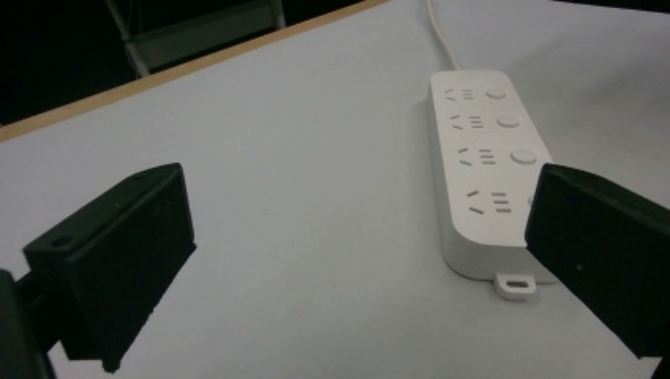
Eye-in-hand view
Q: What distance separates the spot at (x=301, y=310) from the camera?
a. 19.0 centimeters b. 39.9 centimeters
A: a. 19.0 centimeters
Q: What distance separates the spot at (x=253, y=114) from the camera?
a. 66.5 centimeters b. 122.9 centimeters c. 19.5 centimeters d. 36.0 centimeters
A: d. 36.0 centimeters
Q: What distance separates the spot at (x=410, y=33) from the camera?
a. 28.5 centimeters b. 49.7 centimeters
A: b. 49.7 centimeters
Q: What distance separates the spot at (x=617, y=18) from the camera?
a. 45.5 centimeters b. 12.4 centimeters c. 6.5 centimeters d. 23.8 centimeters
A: a. 45.5 centimeters
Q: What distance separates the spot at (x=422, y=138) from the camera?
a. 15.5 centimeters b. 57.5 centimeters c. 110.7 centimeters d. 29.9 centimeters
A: d. 29.9 centimeters
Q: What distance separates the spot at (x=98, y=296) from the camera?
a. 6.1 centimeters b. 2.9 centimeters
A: a. 6.1 centimeters
